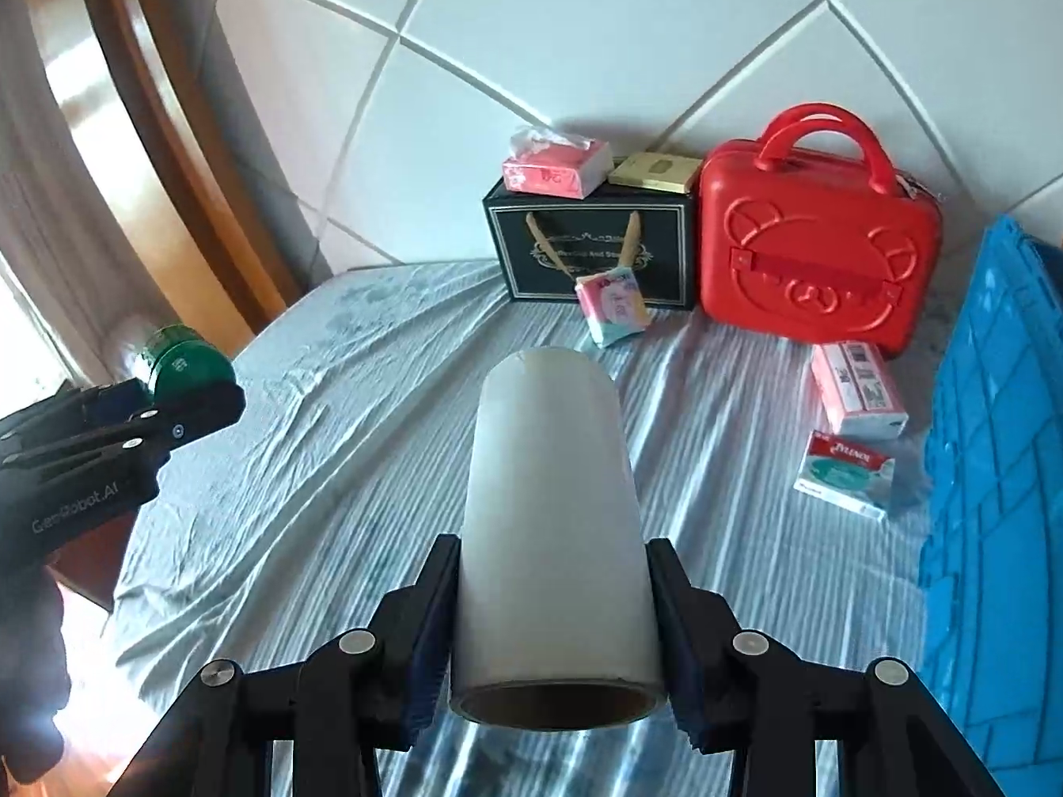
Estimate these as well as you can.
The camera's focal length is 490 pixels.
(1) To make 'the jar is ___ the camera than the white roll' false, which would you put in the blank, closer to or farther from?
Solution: closer to
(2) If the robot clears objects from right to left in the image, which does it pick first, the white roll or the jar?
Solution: the white roll
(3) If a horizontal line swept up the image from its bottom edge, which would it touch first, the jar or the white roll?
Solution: the white roll
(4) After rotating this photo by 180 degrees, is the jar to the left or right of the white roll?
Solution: right
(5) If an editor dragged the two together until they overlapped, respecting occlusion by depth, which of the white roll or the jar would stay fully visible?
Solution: the white roll
